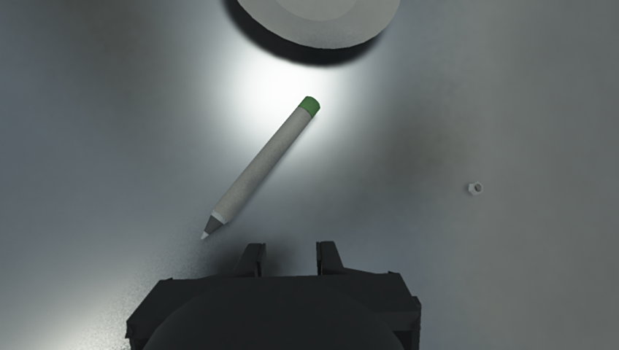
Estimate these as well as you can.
(1) Which lies at a shorter distance from the camera: the nut at (478, 186) or the marker at (261, 165)? Use a full sentence.
Solution: Weighing the nut at (478, 186) against the marker at (261, 165) for camera distance, the nearer is the marker.
(2) Which is at a greater distance from the camera, the spot at pixel (241, 4) or the spot at pixel (577, 213)? Use a full sentence.
Solution: When the spot at pixel (241, 4) and the spot at pixel (577, 213) are compared by camera distance, the farther is the spot at pixel (577, 213).
(3) The spot at pixel (379, 122) vs the spot at pixel (272, 233): is the first one nearer the camera? Answer yes or no.
Solution: no
(4) The spot at pixel (18, 160) is less than 300 mm from camera, true? Answer yes or no.
Solution: yes
(5) please estimate depth for the spot at pixel (590, 86)
Use a full sentence.
Solution: The estimated depth of the spot at pixel (590, 86) from the camera is 329 mm.
(6) Range to the spot at pixel (137, 205)? Use a full sentence.
Solution: In camera coordinates, the spot at pixel (137, 205) has a depth of 216 mm.
